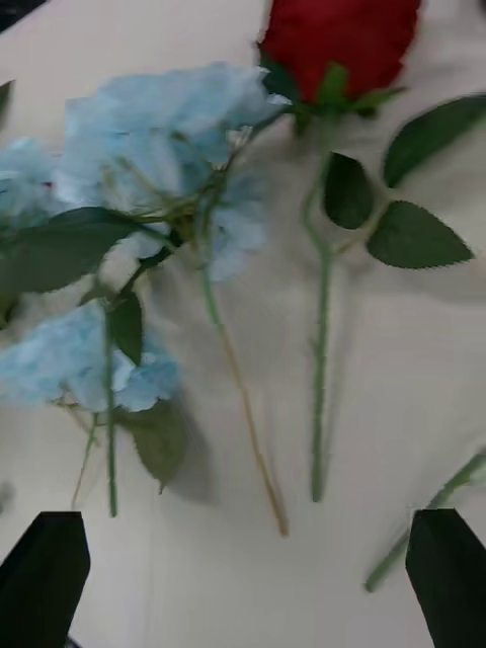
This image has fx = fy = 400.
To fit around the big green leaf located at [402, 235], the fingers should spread 1 in.
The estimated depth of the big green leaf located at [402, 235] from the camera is 8 in.
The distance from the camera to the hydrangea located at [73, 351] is 12 in.
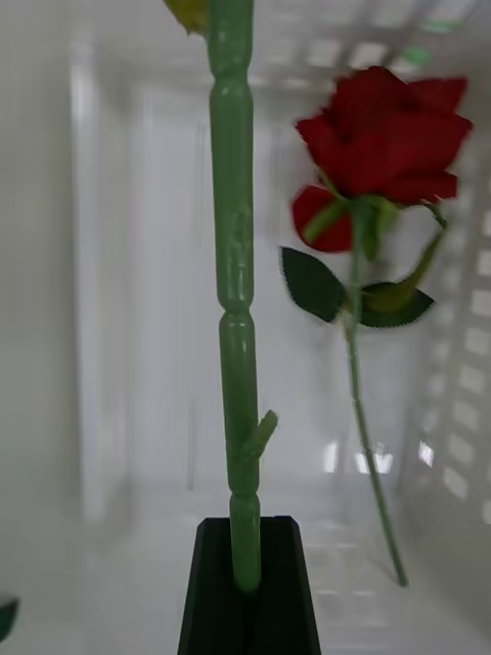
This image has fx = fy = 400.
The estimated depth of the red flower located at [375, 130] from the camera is 8 in.
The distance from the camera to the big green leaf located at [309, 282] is 10 in.
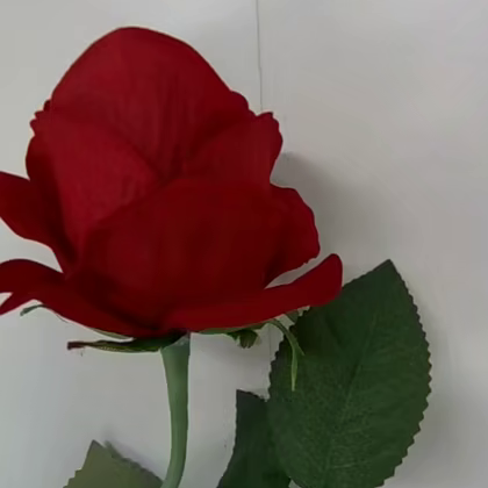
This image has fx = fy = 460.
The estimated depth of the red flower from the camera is 4 in.
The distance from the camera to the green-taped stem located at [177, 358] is 5 in.
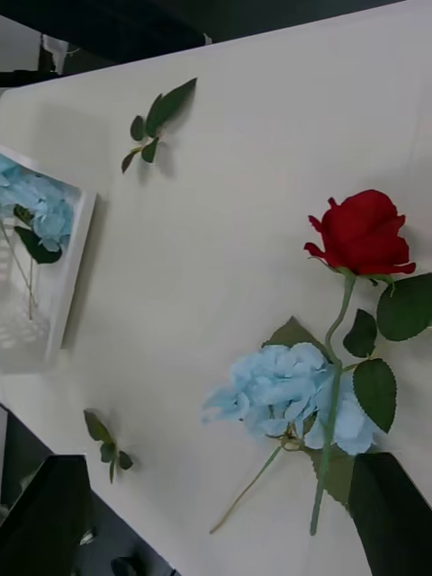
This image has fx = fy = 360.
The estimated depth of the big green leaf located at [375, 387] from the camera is 11 in.
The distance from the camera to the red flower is 11 in.
